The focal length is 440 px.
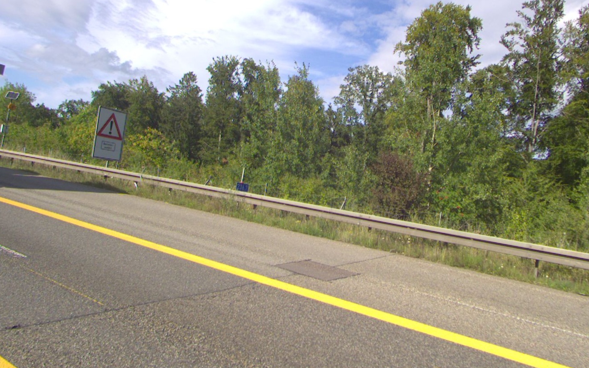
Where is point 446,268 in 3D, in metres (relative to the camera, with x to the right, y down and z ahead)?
(3.11, 1.67, 8.88)

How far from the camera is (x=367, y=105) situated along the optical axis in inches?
2868

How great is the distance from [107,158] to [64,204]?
24.1ft

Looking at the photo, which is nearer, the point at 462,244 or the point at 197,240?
the point at 197,240

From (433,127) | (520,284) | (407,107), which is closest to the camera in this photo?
(520,284)

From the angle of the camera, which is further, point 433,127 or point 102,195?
point 433,127

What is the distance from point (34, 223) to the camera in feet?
27.3

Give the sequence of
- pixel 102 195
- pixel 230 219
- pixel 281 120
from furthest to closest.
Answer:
pixel 281 120
pixel 102 195
pixel 230 219

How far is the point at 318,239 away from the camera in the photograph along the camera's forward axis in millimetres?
10930

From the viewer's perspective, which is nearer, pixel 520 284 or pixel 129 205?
pixel 520 284

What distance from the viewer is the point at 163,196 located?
1559cm

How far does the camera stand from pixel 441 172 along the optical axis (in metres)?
22.2

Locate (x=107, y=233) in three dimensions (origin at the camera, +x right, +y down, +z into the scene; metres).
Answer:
(-3.39, 0.86, 8.32)

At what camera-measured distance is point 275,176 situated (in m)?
28.2

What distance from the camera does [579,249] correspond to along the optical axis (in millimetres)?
9792

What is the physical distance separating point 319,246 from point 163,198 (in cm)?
774

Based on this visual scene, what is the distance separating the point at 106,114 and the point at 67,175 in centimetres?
337

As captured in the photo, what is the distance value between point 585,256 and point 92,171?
1714 cm

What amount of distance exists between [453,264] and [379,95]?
68999 millimetres

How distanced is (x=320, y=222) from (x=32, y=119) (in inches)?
2938

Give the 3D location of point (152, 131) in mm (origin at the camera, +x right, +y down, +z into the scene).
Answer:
(-11280, -4053, 36086)

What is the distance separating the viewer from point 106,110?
59.8 feet

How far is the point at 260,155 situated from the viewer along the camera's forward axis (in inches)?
1144
